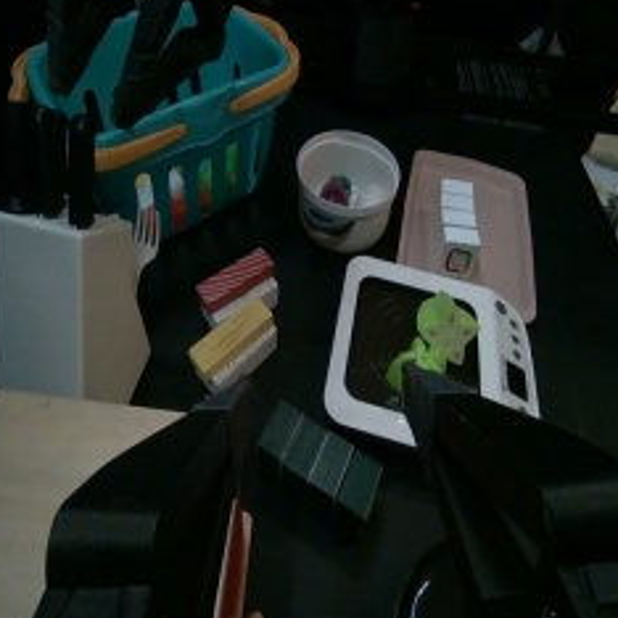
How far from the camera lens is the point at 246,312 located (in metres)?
0.372

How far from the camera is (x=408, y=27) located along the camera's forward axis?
607 mm

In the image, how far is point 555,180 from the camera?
22.58 inches

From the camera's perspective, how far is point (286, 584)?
0.940 ft

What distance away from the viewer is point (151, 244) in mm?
348

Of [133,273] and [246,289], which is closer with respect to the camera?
[133,273]

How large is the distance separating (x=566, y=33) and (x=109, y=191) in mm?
771

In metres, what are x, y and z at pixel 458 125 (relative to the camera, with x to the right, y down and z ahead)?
(0.225, -0.208, 0.629)

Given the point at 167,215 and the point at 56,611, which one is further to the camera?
the point at 167,215

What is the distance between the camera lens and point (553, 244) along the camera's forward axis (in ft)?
1.650

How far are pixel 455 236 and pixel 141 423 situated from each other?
13.56 inches

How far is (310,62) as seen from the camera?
68.3cm

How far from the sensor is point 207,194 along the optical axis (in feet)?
1.479

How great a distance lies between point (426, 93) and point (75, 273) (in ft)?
1.829

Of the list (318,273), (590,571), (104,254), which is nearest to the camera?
(590,571)

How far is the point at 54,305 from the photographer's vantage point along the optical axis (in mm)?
280

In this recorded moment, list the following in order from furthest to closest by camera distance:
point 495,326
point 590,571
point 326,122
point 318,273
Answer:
point 326,122, point 318,273, point 495,326, point 590,571

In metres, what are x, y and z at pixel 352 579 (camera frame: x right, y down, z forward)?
(0.031, 0.146, 0.292)

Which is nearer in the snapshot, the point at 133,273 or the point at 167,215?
the point at 133,273

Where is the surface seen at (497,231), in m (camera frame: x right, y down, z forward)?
(0.231, -0.071, 0.507)

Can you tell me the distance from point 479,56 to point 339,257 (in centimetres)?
47.9

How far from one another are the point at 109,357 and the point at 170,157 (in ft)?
0.508

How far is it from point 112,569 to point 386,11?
2.151 ft
